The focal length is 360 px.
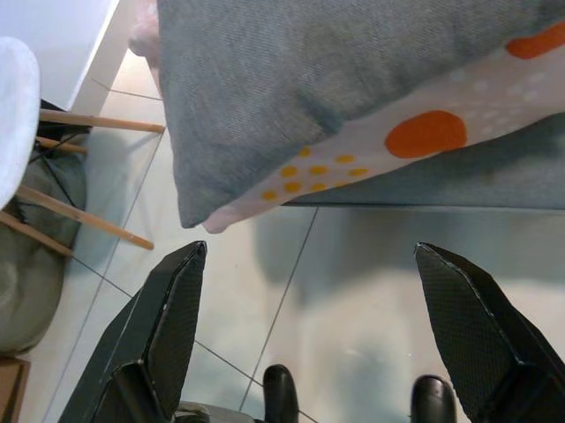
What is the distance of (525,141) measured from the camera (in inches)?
10.79

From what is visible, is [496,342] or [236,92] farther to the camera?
[236,92]

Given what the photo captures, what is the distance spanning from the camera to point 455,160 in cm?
30.0

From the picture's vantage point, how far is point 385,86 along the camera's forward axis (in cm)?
16.7

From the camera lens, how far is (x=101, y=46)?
49.32 inches

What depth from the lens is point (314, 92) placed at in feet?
0.527

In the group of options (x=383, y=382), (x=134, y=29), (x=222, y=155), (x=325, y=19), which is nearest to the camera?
(x=325, y=19)

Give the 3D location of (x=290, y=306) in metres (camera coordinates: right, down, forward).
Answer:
(0.026, 0.227, 0.787)

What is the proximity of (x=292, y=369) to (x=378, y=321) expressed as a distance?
8.40 inches

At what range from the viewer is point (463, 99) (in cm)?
24.1

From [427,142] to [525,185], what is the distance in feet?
0.280

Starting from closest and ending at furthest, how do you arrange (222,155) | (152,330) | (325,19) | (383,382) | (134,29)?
(152,330) → (325,19) → (222,155) → (134,29) → (383,382)

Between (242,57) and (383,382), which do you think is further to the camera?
(383,382)

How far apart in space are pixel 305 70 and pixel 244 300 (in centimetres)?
75.7

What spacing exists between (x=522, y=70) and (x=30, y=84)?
855 millimetres

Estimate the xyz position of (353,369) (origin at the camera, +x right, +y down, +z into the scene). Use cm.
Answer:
(14.5, 32.4, 68.8)

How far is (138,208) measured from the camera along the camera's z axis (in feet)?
3.606

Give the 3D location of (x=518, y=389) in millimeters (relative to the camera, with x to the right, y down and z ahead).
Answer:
(47, 36, 68)

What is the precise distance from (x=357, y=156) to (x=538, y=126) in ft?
0.452

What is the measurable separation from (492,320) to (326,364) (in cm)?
71.0

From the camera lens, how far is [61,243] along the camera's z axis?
1180 millimetres

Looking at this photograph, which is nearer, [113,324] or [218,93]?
[113,324]

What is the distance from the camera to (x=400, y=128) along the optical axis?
26.7cm
